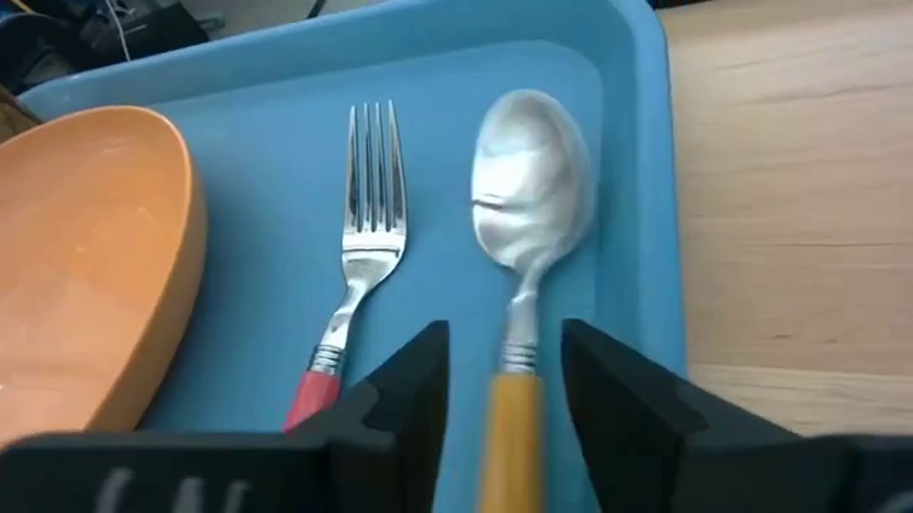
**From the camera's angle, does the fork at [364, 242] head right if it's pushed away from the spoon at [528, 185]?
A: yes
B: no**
B

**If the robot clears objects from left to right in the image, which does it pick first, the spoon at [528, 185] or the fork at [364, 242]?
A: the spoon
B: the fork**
B

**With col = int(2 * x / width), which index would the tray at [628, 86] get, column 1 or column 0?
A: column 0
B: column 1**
B

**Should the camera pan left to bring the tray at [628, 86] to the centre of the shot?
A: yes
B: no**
B

